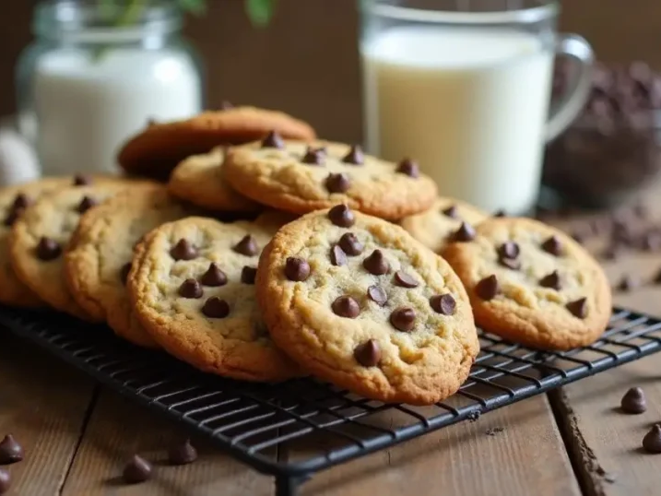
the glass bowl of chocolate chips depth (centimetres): 88.6
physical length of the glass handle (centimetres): 5.4
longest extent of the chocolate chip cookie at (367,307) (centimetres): 8.6
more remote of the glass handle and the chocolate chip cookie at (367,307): glass handle
